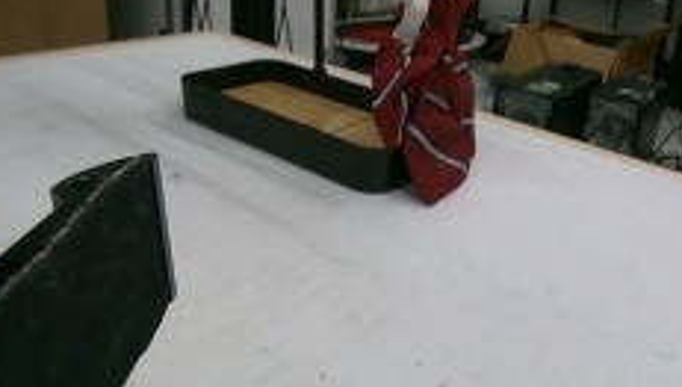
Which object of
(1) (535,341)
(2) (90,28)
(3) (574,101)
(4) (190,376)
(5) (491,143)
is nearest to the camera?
(4) (190,376)

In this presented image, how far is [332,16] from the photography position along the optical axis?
286.1 cm

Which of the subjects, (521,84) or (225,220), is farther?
(521,84)

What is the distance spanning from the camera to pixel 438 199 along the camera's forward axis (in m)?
0.380

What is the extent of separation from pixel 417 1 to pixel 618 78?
1.675m

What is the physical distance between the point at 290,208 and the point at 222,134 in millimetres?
120

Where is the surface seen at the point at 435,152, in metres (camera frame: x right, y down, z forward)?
(0.058, -0.025, 0.385)

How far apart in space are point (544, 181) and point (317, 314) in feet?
0.669

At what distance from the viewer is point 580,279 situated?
0.312m

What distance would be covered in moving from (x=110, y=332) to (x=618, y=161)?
44.1 centimetres

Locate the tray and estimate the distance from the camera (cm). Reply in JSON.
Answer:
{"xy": [279, 122], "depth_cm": 41.8}

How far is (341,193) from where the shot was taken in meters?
0.387

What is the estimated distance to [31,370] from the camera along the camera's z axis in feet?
0.211

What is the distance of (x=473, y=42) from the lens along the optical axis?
3112 mm

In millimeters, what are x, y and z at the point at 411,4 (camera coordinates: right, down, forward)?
(42, -110, 366)

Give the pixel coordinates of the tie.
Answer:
(432,96)

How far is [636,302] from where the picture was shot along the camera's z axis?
0.965 feet

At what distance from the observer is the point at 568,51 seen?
2.475m

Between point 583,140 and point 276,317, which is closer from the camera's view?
point 276,317
